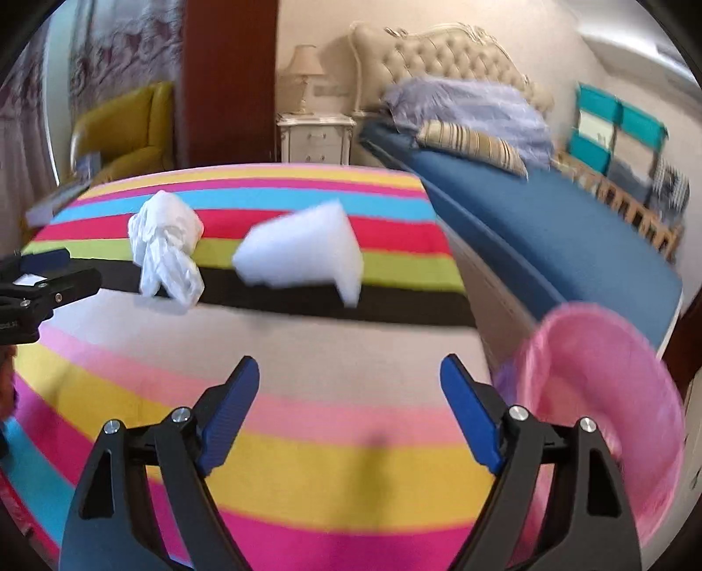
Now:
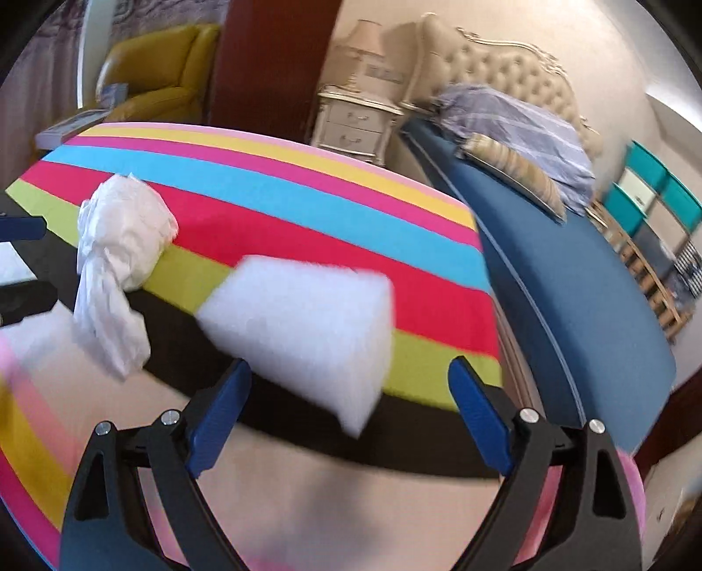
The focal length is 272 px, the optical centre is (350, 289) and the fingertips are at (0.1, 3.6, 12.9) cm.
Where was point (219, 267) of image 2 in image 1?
[236, 241]
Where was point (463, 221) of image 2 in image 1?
[412, 184]
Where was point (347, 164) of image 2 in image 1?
[313, 168]
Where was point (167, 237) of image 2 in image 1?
[200, 229]
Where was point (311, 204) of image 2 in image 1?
[291, 196]
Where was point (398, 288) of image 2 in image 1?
[362, 229]
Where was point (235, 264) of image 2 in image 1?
[246, 234]
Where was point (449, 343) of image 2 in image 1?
[406, 251]
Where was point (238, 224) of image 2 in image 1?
[244, 218]
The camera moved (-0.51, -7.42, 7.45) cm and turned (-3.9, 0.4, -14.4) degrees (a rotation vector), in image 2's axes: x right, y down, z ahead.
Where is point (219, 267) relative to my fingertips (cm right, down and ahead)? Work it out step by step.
In image 1: (236, 241)
Lens distortion: too large to triangulate
Depth by eye ≈ 16.7 cm
Right of the camera ≈ -8.8 cm
Down from the camera ≈ -1.4 cm
Offset = (right, down, depth) - fingertips = (-8.8, -1.4, 16.7) - (0.1, 3.6, 12.9) = (-8.9, -5.0, 3.8) cm
Between the fingers? no
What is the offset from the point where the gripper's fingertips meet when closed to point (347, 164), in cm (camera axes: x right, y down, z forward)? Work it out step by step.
In image 1: (313, 168)
Lens distortion: too large to triangulate
Depth by eye ≈ 31.7 cm
Right of the camera ≈ -0.4 cm
Down from the camera ≈ -15.7 cm
Offset = (right, down, depth) - fingertips = (-0.4, -15.7, 31.7) - (0.1, 3.6, 12.9) = (-0.5, -19.3, 18.8) cm
Between the fingers? no
